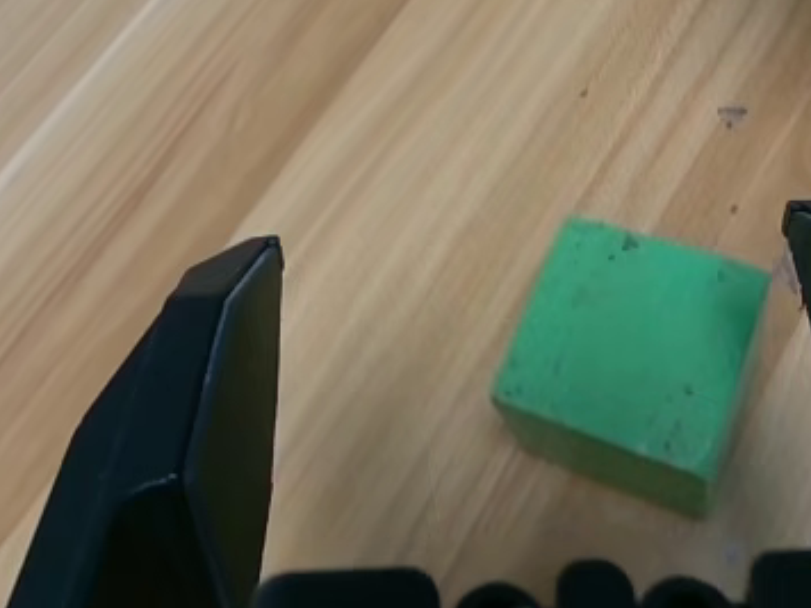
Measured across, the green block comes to 4.2cm.
